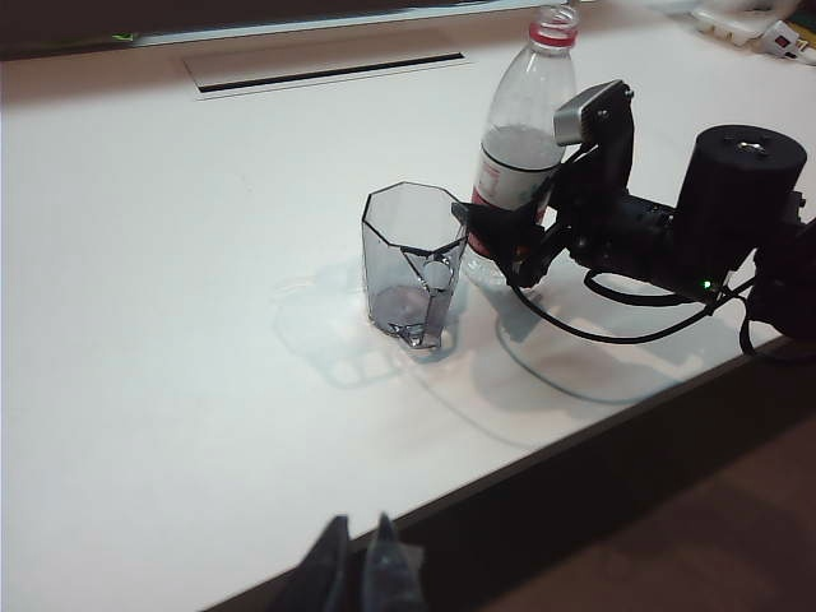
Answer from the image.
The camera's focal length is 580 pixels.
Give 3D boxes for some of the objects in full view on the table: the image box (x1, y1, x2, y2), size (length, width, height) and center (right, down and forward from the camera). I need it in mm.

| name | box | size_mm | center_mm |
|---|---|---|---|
| clear glass cup | [362, 182, 467, 348] | [83, 74, 103] | [0, -29, 456] |

